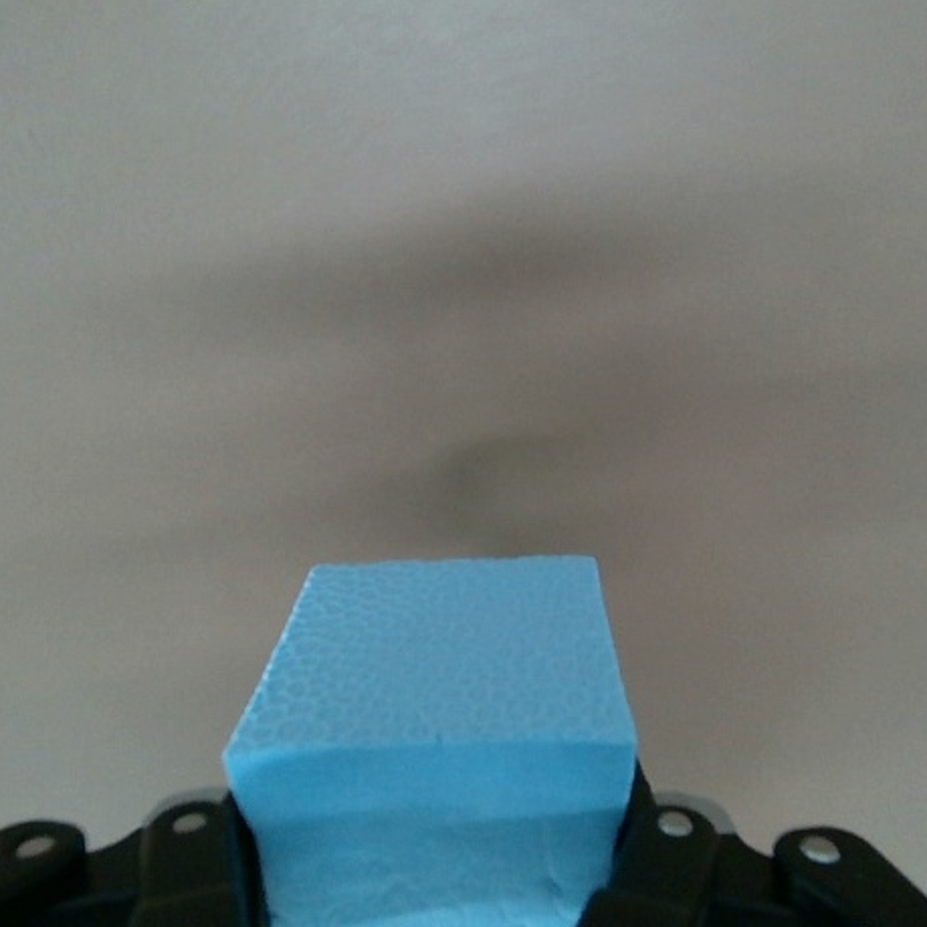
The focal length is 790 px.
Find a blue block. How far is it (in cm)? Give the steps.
Location: (431, 754)
Edge pixels: (231, 742), (635, 742)
Size in the image = 635 - 231 = 404 px
Physical size ≈ 5.6 cm
Distance = focal length * physical size / size in the image = 790 * 5.6 / 404 = 11.0 cm
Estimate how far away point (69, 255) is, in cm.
25.7
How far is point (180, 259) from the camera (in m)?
0.26
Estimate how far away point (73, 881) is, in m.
0.10
